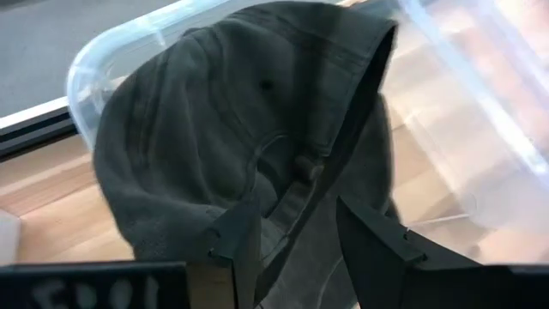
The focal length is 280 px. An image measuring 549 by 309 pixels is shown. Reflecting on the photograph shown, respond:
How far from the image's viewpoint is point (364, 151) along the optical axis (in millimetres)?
212

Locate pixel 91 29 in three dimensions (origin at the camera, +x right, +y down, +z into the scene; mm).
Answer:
(-811, -558, 1201)

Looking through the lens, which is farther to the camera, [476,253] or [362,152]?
[476,253]

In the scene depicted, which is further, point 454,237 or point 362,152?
point 454,237

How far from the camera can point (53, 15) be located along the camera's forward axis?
3.912ft

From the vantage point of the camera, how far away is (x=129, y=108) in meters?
0.124

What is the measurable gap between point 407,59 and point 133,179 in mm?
332

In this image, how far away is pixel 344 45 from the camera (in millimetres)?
165

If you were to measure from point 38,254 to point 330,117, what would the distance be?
0.270 metres

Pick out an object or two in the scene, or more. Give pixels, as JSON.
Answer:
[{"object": "grey hat", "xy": [296, 215]}]

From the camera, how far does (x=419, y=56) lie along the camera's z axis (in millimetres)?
336

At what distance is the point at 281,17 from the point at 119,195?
131 mm

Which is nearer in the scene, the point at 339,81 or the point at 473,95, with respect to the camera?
the point at 339,81

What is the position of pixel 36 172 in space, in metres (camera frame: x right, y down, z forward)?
(-0.221, 0.014, 0.252)

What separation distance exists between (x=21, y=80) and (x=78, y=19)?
347mm

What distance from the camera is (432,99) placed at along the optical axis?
323mm

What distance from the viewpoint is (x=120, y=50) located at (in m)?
0.131

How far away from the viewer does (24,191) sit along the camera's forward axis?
0.247 meters
